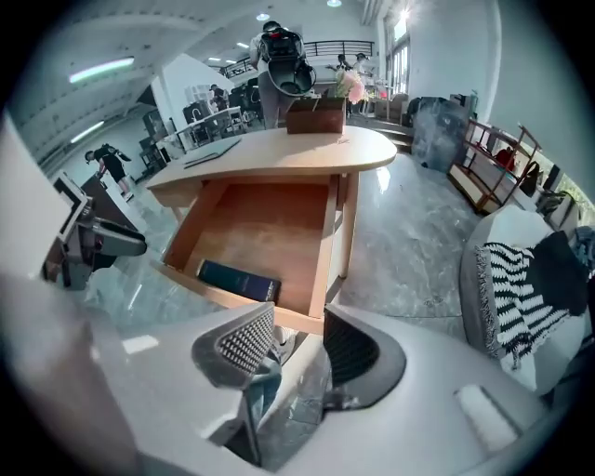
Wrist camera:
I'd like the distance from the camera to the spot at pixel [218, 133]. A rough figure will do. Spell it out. two hundred forty-eight centimetres
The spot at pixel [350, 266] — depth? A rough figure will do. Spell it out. fifty-six centimetres
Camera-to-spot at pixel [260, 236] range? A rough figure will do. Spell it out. twenty-nine centimetres
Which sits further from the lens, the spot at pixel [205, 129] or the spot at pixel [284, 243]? the spot at pixel [205, 129]
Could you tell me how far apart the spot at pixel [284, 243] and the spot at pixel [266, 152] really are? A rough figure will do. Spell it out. twenty-two centimetres
